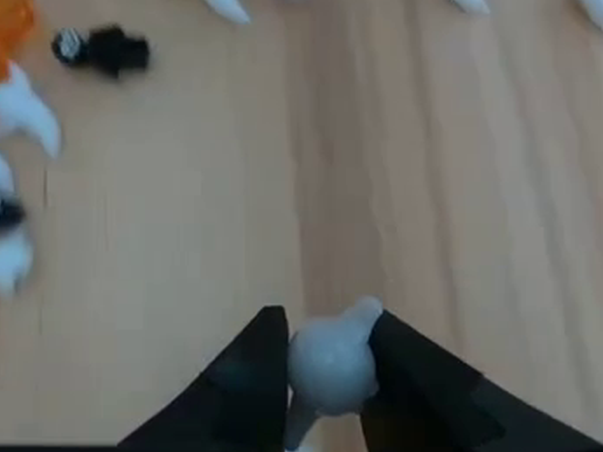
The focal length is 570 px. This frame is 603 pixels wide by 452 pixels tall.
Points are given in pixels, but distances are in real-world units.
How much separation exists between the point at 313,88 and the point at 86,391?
5.43 inches

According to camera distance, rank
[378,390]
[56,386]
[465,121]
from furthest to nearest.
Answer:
[465,121] > [56,386] > [378,390]

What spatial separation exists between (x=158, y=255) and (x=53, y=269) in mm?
38

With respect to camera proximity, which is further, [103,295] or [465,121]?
[465,121]

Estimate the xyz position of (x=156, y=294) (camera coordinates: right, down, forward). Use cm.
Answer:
(-5.2, 2.4, 19.9)

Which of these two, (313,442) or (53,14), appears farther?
(53,14)

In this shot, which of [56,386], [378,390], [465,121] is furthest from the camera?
[465,121]

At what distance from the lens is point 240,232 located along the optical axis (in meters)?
0.205

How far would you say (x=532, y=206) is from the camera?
21.3 centimetres

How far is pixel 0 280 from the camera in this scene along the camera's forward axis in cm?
18.9

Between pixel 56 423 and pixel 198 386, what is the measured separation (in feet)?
0.474

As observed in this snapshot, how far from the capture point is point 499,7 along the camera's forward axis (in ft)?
0.751

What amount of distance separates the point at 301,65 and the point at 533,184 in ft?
0.318

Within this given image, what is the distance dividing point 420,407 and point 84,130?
0.178m

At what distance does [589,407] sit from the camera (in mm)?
200

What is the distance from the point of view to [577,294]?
208 millimetres

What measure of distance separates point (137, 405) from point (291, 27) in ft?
0.499

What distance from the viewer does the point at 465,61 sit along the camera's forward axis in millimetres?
223

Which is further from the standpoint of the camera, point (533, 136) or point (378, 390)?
point (533, 136)

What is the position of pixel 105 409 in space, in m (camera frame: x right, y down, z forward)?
(-0.068, 0.063, 0.190)

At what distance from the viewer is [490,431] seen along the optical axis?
62 mm

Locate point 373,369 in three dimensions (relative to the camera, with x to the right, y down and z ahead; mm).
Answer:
(11, 23, 92)

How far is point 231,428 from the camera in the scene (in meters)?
0.062
